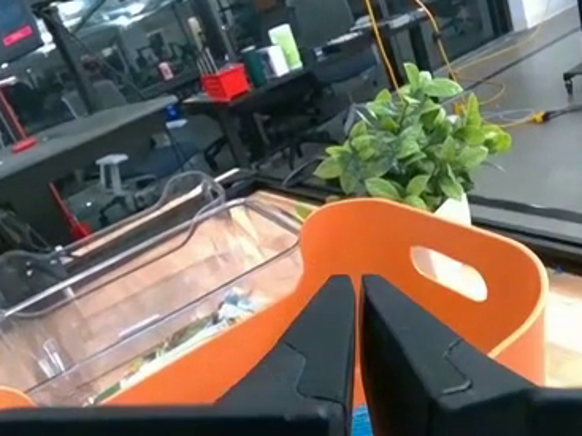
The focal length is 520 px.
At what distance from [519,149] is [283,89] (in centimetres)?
132.8

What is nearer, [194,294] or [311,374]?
[311,374]

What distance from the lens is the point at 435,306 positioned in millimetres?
296

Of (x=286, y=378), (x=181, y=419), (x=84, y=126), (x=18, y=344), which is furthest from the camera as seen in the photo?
(x=84, y=126)

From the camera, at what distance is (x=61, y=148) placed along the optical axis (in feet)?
3.638

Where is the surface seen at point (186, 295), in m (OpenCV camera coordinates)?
(-0.109, 0.081, 0.543)

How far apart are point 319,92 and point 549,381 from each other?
2.510 meters

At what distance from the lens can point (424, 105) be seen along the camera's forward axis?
1.283 ft

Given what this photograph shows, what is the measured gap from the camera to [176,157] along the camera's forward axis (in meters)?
2.793

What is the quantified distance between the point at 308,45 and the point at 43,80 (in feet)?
4.328

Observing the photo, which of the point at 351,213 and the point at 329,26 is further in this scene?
the point at 329,26

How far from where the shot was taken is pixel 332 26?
3.204 metres

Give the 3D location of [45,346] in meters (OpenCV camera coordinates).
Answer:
(-0.241, 0.126, 0.511)

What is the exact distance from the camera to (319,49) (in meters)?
2.508

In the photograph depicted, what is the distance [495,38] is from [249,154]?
10.274ft

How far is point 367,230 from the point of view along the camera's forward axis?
1.095ft

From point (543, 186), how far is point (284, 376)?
2563 mm

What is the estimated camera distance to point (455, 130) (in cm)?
38.8

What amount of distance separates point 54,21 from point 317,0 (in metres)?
2.165

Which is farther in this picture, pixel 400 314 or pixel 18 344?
pixel 18 344

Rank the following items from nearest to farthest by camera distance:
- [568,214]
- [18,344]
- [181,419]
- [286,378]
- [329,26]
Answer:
[181,419] → [286,378] → [18,344] → [568,214] → [329,26]

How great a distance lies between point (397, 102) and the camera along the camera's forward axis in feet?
1.340

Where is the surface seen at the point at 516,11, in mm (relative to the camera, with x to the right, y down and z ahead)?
(1981, -1814, 4413)
